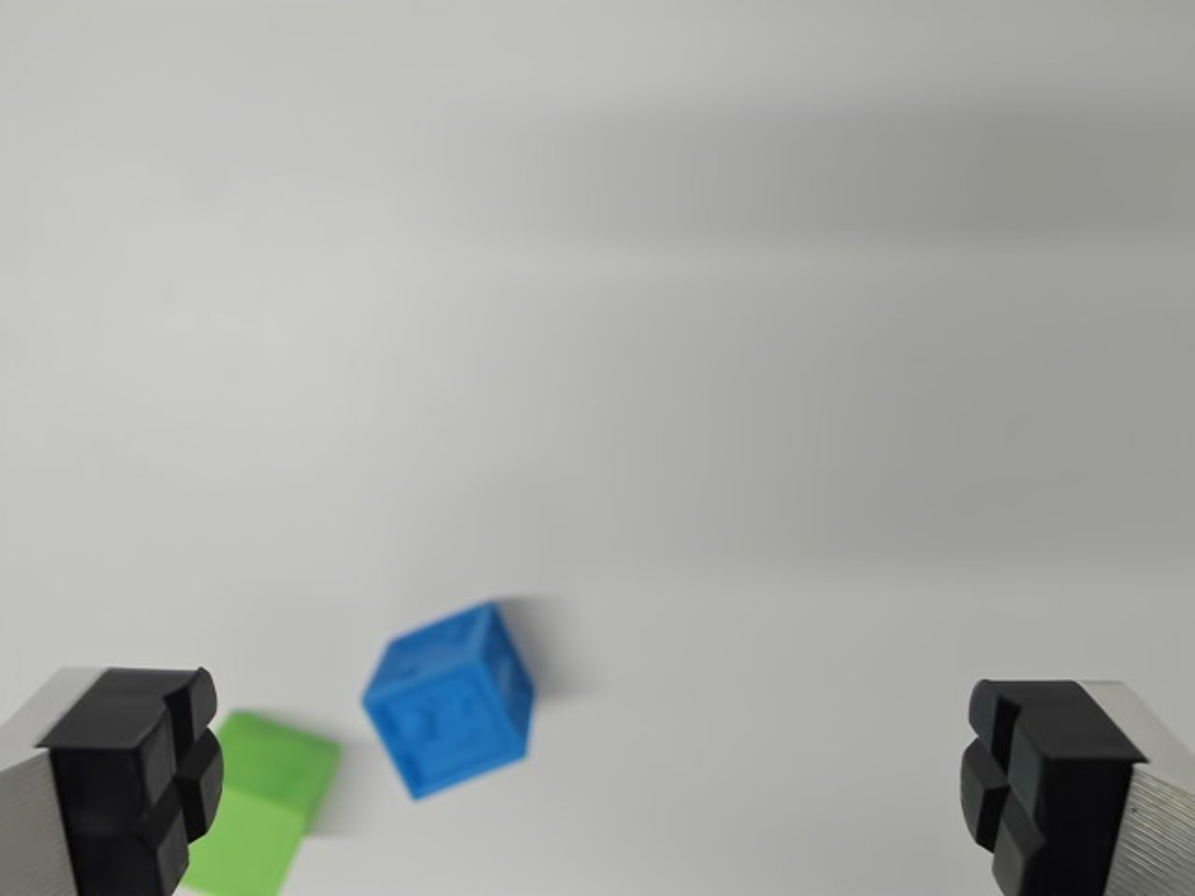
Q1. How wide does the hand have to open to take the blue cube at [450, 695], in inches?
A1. About 2.8 inches.

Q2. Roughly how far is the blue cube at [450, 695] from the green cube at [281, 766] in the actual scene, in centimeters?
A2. About 9.9 centimeters.

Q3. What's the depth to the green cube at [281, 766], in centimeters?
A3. About 43.2 centimeters.

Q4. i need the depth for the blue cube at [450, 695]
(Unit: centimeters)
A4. About 39.6 centimeters.

